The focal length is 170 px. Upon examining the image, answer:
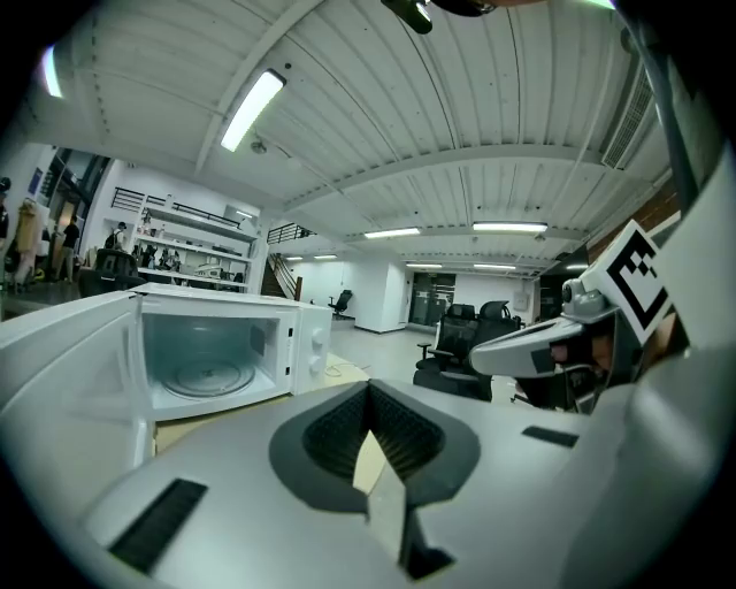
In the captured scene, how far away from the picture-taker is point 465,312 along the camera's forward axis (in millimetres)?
1915

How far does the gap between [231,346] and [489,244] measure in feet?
16.653

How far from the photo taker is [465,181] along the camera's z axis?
2.026m

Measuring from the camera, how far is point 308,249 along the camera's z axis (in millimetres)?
5744

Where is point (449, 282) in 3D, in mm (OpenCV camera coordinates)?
(2492, -391, 4937)

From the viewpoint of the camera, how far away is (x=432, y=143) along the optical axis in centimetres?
155.2

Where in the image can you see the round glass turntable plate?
(207, 377)

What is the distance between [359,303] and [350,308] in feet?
1.400

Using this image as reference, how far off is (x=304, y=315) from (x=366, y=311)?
5.202 metres

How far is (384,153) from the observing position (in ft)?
6.108

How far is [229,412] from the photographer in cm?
28.7

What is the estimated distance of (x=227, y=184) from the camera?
7.583 feet

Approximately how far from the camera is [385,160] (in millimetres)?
1985

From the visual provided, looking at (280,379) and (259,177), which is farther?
(259,177)

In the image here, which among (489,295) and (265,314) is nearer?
(265,314)

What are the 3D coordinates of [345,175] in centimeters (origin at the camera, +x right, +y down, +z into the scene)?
(-33.4, -190.1, 240.9)

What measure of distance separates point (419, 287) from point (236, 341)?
5.316 meters

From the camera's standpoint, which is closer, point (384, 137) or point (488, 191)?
point (384, 137)
